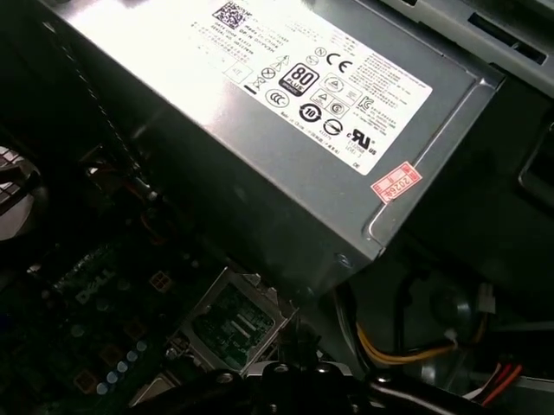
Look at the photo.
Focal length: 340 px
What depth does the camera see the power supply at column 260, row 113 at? 10.3 cm.
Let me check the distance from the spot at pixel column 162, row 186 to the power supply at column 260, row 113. 13.8 cm.
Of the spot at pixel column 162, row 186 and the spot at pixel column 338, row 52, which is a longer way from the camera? The spot at pixel column 162, row 186.
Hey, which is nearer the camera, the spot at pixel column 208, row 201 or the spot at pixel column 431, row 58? The spot at pixel column 431, row 58.
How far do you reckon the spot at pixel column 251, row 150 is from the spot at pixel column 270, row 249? 6.5 cm.
